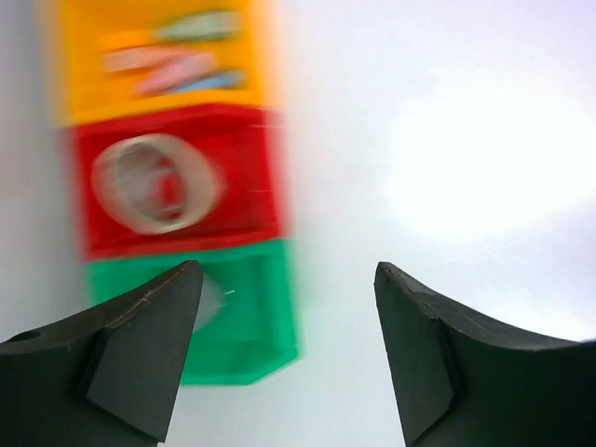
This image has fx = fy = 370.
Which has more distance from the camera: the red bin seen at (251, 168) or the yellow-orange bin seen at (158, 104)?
the red bin
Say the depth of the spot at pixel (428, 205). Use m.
approximately 0.36 metres
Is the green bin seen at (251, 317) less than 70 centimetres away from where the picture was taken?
yes
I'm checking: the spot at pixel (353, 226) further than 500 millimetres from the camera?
no
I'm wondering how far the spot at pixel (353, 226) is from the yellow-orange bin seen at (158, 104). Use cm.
approximately 21 centimetres
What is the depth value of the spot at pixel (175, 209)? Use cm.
approximately 34 centimetres
